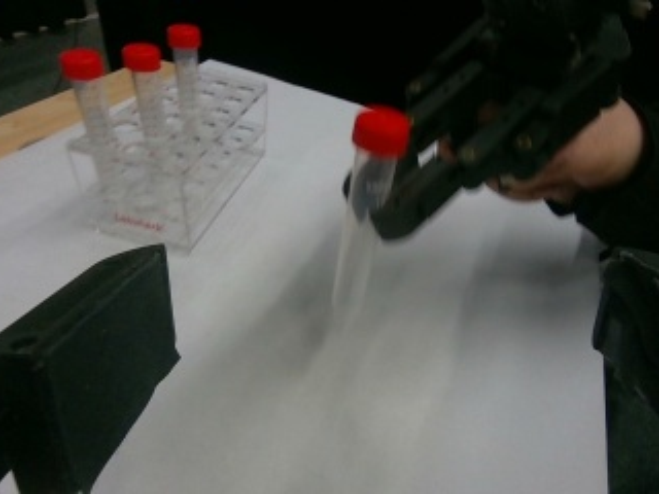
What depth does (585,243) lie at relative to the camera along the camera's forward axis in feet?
1.272

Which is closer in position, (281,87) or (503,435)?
(503,435)

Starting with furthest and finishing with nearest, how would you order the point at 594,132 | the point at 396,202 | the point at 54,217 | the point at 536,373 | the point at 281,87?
the point at 281,87
the point at 54,217
the point at 536,373
the point at 594,132
the point at 396,202

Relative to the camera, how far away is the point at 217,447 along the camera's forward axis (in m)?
0.231

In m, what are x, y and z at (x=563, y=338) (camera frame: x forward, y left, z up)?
(0.305, -0.162, -0.064)

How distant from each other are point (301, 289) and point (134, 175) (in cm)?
13.6

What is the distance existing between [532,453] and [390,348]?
9.8 cm

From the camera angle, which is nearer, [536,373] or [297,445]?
[297,445]

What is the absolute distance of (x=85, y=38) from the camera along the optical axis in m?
2.151

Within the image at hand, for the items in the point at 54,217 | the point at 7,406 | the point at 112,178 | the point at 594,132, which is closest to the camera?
the point at 7,406

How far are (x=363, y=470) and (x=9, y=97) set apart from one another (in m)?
1.981

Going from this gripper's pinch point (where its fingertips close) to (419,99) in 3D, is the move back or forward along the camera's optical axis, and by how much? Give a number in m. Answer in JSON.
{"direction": "forward", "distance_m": 0.108}

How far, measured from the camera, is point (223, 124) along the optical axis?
0.340 metres

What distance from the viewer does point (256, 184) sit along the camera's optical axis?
406 mm

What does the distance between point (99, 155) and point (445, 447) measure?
0.904ft

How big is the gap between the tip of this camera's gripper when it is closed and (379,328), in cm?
19.3

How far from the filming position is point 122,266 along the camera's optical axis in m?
0.080

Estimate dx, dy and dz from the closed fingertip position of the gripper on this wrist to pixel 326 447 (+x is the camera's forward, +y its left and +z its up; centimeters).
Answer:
(12.3, 1.4, -9.9)

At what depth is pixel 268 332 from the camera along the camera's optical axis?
0.946 feet

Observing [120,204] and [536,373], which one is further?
[120,204]

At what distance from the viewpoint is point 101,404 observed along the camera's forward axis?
0.230 ft

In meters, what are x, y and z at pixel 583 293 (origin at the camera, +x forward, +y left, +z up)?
(0.341, -0.198, -0.036)

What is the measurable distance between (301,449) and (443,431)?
8.0cm

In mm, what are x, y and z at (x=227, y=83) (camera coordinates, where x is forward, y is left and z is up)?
(390, 88, 142)

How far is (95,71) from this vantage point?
265 millimetres

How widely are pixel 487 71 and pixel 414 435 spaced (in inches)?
7.65

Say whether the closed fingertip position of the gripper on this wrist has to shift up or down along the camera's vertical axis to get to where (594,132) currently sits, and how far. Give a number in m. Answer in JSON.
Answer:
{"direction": "up", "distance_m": 0.064}
